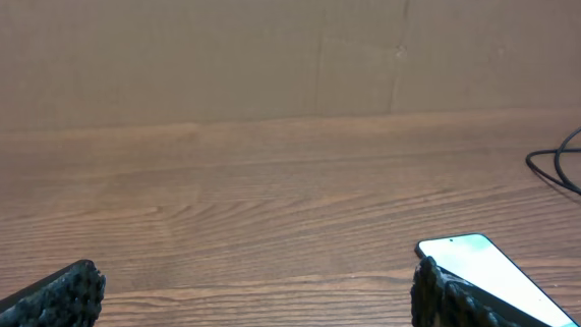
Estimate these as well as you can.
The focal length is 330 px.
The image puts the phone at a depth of 31.6 cm.
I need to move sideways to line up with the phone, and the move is 19.9 cm to the right.
